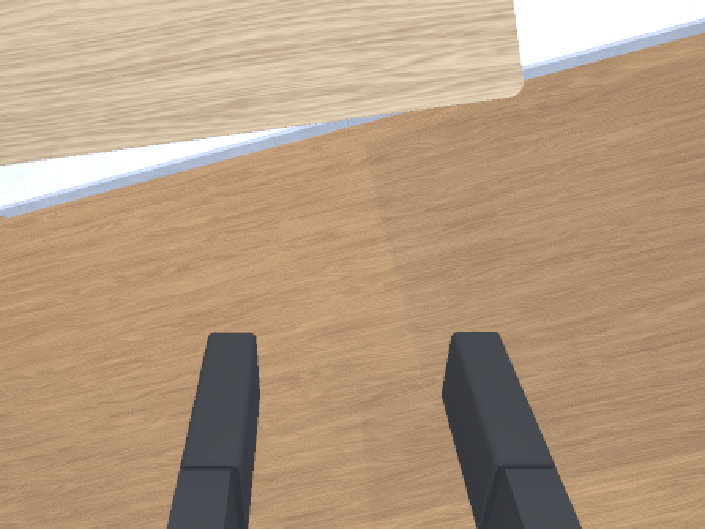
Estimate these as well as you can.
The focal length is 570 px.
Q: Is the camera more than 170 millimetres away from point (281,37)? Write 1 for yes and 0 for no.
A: 1
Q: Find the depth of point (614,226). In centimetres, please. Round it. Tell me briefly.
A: The camera sees point (614,226) at a depth of 103 centimetres.
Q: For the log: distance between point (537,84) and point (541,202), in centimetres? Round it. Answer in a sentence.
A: In the real scene, point (537,84) and point (541,202) are separated by 21 centimetres, point to point.
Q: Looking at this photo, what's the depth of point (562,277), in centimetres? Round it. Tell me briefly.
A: In camera coordinates, point (562,277) has a depth of 103 centimetres.
